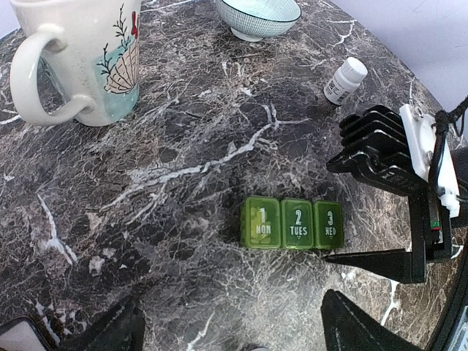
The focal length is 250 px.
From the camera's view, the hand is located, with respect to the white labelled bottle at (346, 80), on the left.
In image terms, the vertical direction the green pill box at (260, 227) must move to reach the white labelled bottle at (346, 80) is up.
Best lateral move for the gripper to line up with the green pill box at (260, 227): right.
